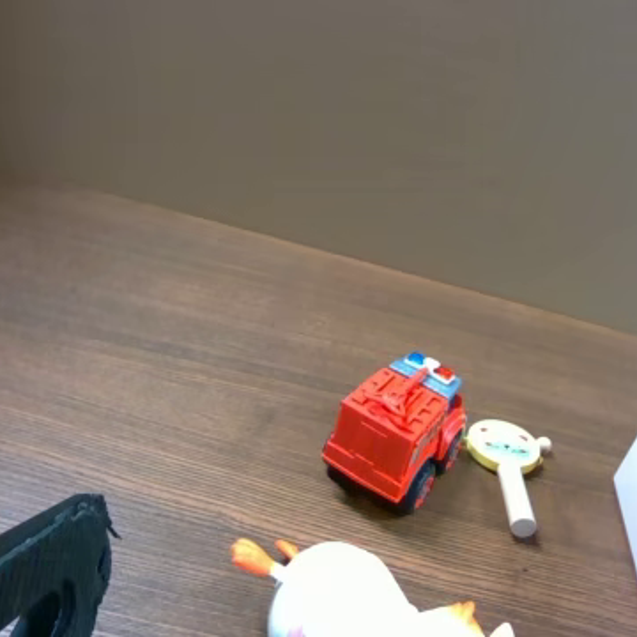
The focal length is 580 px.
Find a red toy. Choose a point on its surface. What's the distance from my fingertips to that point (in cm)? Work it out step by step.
Where the fingertips would meet: pixel (383, 523), depth ≈ 9.5 cm
Red toy: pixel (400, 422), depth ≈ 29.8 cm
Forward = object depth − fingertip depth = 29.8 − 9.5 = 20.3 cm
Right of the fingertips ≈ 0.7 cm
Down from the fingertips ≈ 1.9 cm
Straight-line distance = √(forward² + right² + down²) = √(20.3² + 0.7² + 1.9²) = 20.4 cm
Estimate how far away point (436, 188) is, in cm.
58.2
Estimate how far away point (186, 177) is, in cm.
61.3
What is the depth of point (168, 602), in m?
0.254
